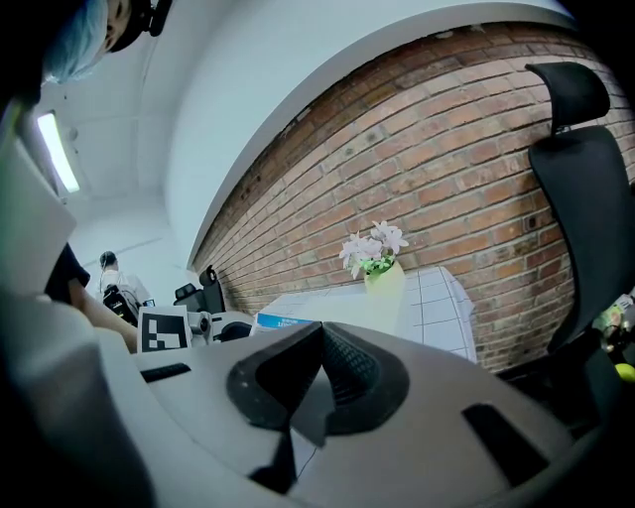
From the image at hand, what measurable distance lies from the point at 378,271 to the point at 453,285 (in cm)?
23.7

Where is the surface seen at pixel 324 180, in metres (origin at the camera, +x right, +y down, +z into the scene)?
(0.018, -0.260, 0.519)

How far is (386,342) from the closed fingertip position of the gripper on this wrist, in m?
0.06

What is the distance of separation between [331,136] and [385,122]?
0.606ft

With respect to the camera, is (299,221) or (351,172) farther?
(299,221)

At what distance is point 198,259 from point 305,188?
83.74 inches

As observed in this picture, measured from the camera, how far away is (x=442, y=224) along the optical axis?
367 millimetres

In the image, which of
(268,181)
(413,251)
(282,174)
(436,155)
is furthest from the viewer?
(268,181)

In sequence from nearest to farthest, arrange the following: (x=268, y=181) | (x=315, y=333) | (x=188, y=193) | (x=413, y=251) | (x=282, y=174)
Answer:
(x=315, y=333) → (x=413, y=251) → (x=282, y=174) → (x=268, y=181) → (x=188, y=193)

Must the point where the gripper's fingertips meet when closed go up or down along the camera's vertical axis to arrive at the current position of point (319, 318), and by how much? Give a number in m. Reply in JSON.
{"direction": "down", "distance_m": 0.091}

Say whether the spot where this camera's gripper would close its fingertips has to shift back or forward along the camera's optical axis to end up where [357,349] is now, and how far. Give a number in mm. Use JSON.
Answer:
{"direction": "back", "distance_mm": 38}

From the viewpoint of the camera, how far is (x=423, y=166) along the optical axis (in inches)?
13.57

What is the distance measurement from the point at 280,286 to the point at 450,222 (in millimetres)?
856

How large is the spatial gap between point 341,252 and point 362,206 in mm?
172

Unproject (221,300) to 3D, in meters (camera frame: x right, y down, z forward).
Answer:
(-0.853, 0.425, 1.136)

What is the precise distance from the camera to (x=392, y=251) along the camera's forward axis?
358mm

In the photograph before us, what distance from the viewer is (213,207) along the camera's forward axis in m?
0.85

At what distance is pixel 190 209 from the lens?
1047 mm

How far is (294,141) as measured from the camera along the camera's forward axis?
0.53 meters

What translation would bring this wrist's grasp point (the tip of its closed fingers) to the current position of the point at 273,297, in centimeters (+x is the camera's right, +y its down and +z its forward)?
(-30.5, 25.3, 84.8)

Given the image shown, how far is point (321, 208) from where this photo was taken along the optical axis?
562 mm

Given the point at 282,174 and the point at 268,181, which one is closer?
the point at 282,174

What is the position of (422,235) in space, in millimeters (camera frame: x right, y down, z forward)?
(312, -48, 408)

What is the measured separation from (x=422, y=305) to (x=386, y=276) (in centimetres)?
11.4

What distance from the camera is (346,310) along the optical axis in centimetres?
29.2

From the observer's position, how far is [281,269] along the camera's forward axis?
0.81 meters

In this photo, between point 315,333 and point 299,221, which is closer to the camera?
point 315,333
